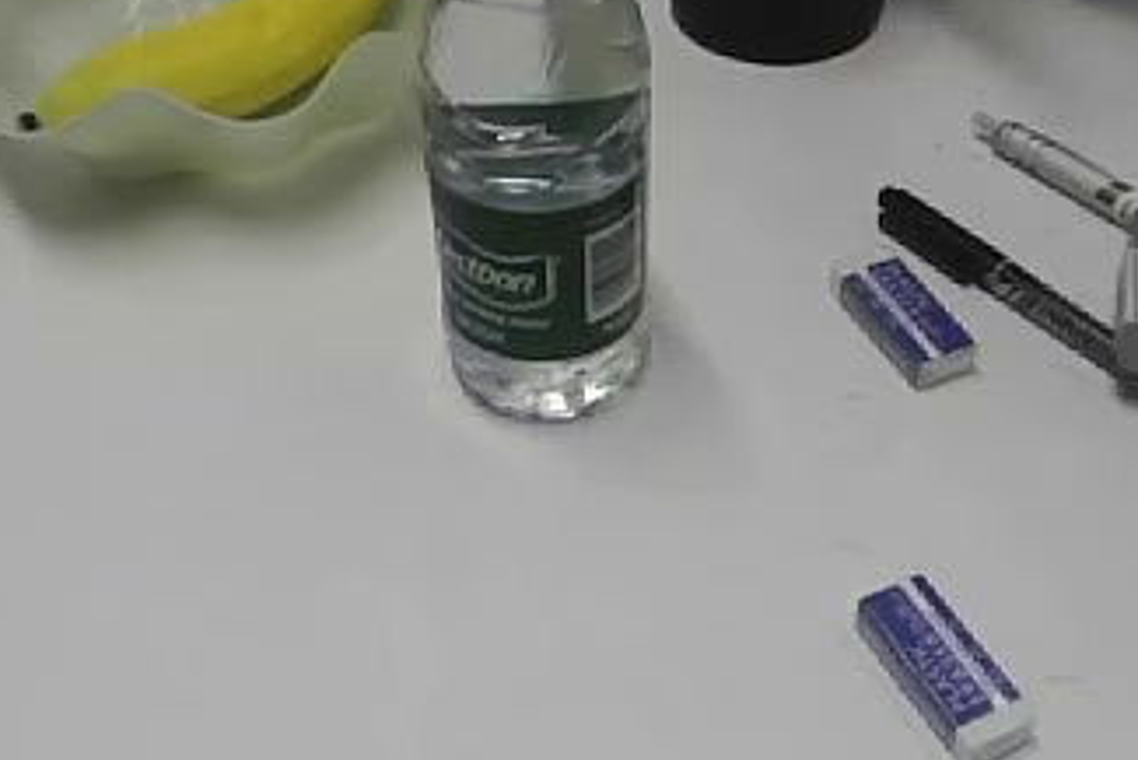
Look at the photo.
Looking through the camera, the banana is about 557mm away.
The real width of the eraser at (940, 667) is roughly 22mm.
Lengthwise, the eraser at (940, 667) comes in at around 49mm.
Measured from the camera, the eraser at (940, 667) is 417mm away.
